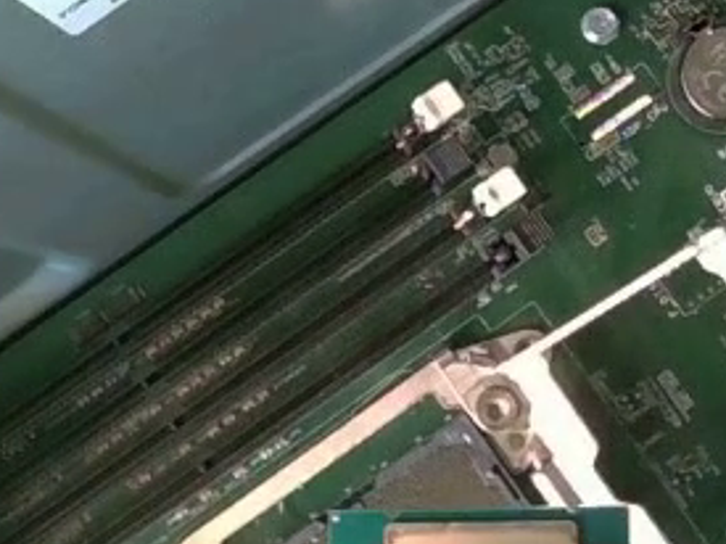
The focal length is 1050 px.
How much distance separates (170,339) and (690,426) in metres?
0.11

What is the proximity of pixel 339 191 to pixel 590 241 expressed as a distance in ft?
0.18

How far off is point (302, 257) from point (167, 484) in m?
0.05

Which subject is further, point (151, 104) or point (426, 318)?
point (426, 318)

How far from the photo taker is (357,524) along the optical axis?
0.503 feet

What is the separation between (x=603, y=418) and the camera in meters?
0.21

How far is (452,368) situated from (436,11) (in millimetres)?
73

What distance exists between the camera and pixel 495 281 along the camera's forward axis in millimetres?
216

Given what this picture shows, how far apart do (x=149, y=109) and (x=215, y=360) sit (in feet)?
0.24

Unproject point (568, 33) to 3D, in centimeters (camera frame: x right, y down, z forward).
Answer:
(4.4, -5.1, 22.1)

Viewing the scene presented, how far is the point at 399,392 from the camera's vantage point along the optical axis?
8.52 inches

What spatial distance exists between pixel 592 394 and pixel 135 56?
12.1cm

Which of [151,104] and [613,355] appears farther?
[613,355]

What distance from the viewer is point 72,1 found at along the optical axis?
0.376 ft

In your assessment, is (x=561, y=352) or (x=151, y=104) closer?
(x=151, y=104)

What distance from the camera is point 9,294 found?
21.3cm

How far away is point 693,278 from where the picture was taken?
21.6 cm

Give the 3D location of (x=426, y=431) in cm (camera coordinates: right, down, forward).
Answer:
(1.3, 3.3, 21.6)

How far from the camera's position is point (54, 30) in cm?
11.9

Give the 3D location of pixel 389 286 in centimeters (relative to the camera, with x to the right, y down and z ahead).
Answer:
(0.6, 0.3, 21.5)

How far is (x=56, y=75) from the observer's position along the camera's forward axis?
13.0cm
